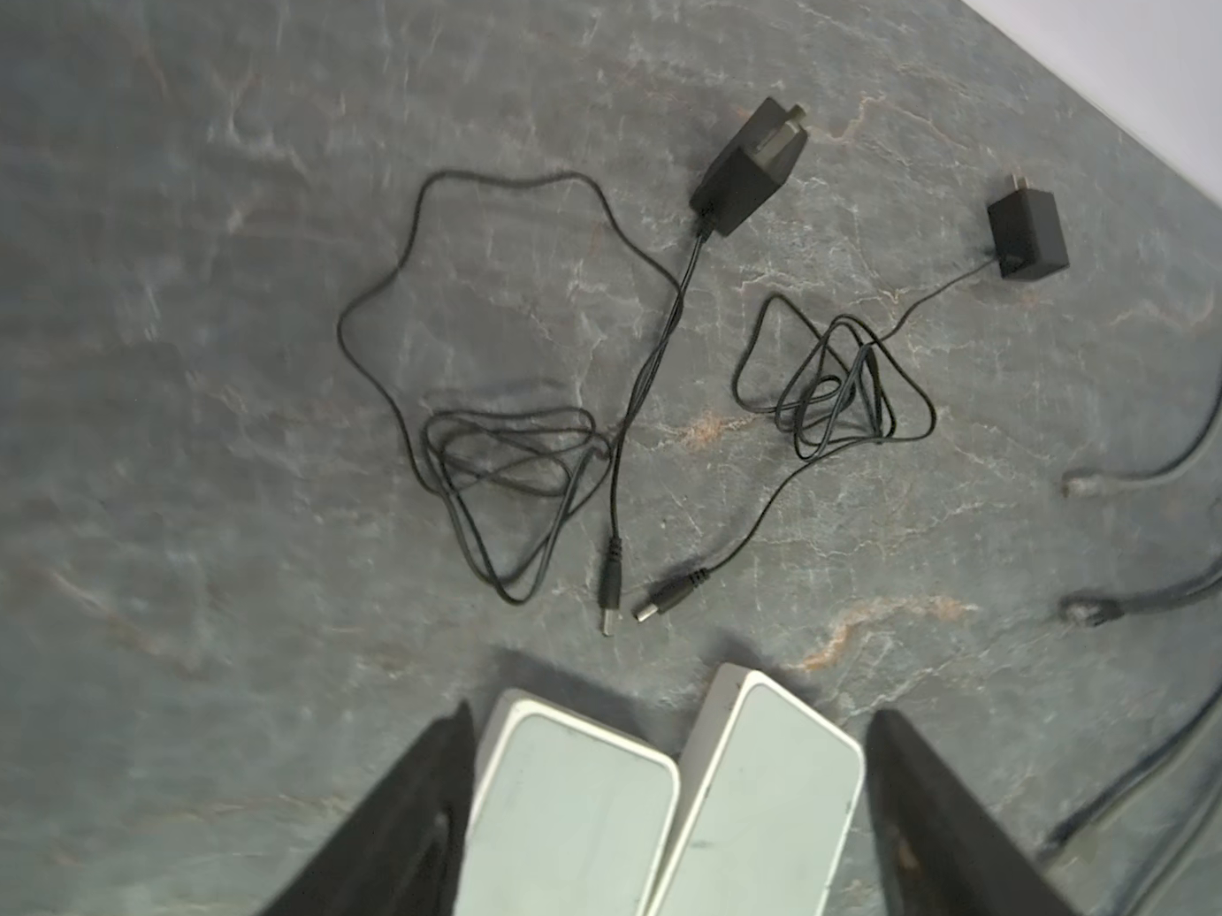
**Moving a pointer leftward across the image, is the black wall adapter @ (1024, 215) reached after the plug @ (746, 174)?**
no

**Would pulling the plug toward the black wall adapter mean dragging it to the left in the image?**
no

